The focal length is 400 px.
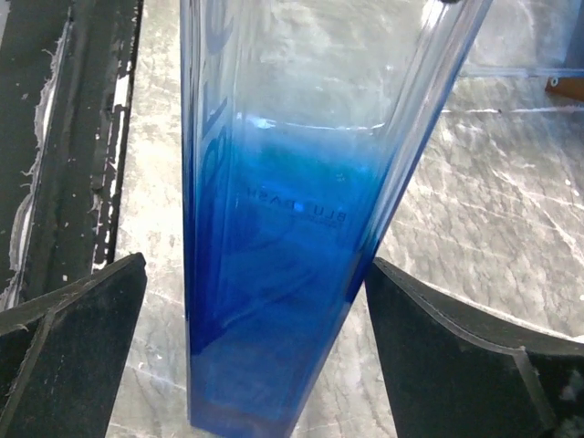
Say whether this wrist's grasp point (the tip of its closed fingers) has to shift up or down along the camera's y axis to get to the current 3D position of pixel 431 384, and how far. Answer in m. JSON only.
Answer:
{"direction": "down", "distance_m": 0.019}

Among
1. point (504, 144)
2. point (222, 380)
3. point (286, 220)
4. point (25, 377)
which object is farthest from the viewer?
point (504, 144)

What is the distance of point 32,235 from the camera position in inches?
11.17

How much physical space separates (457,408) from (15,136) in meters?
0.362

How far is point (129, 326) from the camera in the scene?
0.132 meters

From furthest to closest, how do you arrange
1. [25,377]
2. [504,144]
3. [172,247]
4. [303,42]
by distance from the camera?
[504,144] > [172,247] > [303,42] > [25,377]

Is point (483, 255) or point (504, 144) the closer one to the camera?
point (483, 255)

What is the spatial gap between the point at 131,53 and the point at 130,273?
28.9 cm

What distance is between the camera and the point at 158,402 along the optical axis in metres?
0.257

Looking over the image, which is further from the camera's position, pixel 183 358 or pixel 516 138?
pixel 516 138

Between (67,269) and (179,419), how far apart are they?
0.133 m

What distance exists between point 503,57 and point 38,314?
0.419 m

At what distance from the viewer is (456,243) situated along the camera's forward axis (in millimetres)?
310

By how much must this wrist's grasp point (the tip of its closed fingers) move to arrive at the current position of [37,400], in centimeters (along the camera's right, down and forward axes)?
(-3.9, 2.1, -6.8)

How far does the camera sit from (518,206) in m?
0.324

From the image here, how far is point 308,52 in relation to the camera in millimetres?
98

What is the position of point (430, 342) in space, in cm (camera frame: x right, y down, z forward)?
(3.1, 2.8, 9.1)

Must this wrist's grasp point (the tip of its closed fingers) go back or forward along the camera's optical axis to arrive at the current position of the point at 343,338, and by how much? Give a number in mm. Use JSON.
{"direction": "forward", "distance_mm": 131}

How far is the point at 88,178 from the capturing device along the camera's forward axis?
30.5 cm

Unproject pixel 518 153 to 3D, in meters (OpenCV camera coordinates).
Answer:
(0.189, -0.055, 0.340)

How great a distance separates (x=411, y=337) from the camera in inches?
4.03

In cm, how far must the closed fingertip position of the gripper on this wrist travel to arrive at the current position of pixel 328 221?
4.3

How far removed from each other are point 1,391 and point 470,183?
33.1 centimetres

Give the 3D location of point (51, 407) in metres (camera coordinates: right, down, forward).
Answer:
(-0.054, 0.042, 0.085)

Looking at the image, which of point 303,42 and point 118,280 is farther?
point 118,280

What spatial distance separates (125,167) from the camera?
1.020 feet

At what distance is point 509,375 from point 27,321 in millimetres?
92
